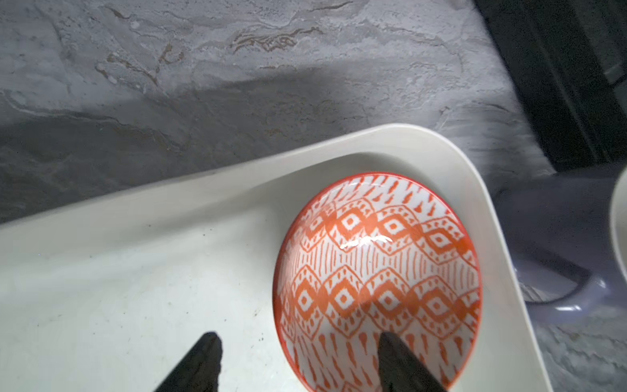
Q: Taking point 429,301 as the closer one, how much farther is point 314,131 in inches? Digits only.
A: 1.3
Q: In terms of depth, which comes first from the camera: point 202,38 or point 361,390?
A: point 361,390
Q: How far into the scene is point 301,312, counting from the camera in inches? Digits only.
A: 6.4
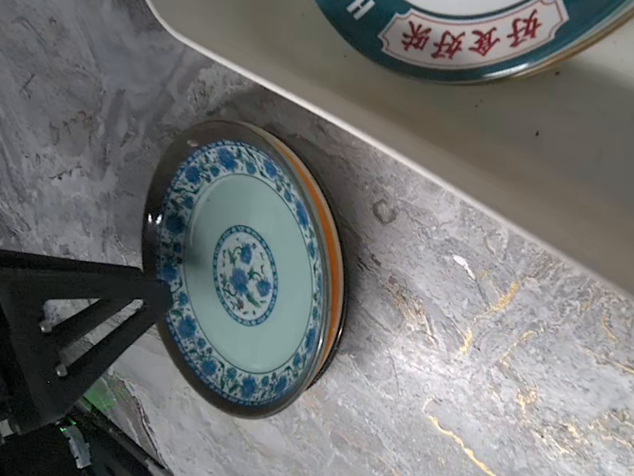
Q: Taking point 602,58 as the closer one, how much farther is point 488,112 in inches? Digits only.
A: 1.3
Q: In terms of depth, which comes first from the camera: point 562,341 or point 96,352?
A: point 562,341
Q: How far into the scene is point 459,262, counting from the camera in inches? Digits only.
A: 9.1
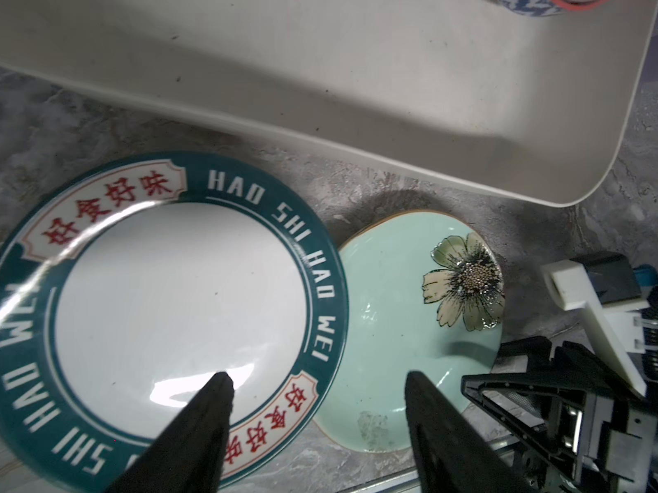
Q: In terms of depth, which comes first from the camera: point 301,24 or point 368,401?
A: point 301,24
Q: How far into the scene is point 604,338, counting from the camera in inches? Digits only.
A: 8.5
